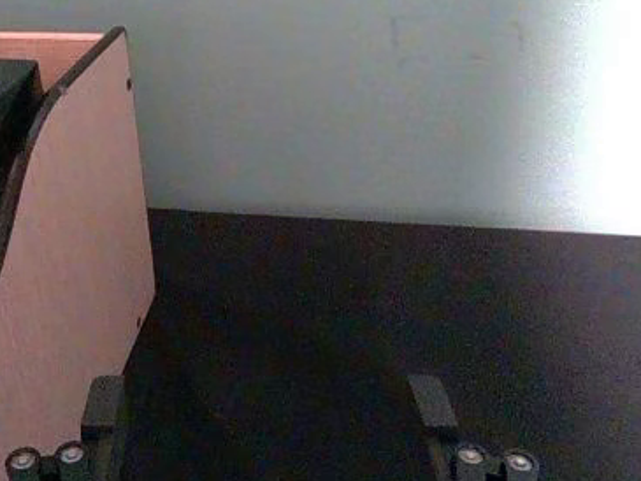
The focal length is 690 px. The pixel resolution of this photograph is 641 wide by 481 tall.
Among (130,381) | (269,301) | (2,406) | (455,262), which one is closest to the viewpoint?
(2,406)

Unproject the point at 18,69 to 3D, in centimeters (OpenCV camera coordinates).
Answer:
(-9.7, -5.5, 20.9)

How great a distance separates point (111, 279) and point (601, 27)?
267 mm

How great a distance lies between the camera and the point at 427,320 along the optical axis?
1.103ft

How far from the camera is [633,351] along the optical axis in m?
0.327

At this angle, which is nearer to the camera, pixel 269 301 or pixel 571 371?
pixel 571 371

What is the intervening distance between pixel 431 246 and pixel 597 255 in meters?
0.085

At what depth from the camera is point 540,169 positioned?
1.311 feet

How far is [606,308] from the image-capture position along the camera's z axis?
13.77 inches

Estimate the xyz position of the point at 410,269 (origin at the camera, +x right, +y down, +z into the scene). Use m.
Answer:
(0.045, 0.014, 0.368)

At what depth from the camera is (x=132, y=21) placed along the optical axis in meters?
0.361

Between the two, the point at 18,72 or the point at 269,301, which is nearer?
the point at 18,72

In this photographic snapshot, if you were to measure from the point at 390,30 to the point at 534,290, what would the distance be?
149 mm

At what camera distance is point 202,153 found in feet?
1.330

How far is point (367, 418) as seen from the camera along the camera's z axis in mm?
287

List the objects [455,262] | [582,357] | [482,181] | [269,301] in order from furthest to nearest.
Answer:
[482,181] → [455,262] → [269,301] → [582,357]

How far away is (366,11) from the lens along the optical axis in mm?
354

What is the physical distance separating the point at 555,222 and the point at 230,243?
0.616 feet

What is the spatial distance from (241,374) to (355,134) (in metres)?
0.158

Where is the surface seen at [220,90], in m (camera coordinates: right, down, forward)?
(-0.056, -0.085, 0.382)

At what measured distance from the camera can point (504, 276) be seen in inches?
14.43

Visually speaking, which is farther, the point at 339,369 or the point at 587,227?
the point at 587,227

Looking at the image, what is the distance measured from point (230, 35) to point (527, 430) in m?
0.236
